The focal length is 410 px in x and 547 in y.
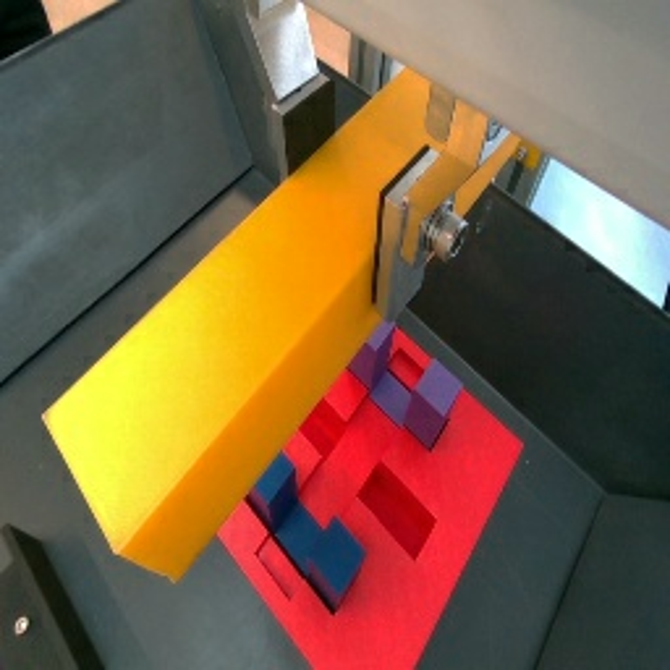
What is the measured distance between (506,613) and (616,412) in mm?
173

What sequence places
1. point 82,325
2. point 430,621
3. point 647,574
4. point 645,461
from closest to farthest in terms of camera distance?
point 430,621 → point 647,574 → point 645,461 → point 82,325

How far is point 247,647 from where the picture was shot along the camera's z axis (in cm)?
35.6

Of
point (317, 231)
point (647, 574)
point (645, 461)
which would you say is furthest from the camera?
point (645, 461)

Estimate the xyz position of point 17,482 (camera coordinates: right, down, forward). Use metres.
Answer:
(-0.315, 0.113, 0.411)

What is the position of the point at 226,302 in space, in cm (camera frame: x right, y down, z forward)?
(-3.1, -0.7, 12.6)

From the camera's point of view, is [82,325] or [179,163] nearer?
[82,325]

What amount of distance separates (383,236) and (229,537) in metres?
0.28

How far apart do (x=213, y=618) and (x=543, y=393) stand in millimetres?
364

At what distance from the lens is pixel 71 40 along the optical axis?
18.85 inches

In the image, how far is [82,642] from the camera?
339 millimetres

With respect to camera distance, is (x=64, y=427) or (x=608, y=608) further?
(x=608, y=608)

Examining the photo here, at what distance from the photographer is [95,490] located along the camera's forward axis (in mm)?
101

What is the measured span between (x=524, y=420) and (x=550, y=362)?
2.68 inches

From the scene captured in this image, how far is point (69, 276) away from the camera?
19.06 inches

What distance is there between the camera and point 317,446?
42.2 centimetres

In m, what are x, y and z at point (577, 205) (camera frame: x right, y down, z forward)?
(0.406, -0.158, 0.658)

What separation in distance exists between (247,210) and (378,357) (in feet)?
0.97

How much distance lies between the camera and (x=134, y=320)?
0.50 m

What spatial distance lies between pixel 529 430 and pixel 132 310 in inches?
18.81

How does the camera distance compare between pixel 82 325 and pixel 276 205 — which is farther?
pixel 82 325

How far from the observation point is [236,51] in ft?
1.73

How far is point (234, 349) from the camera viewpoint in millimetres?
119
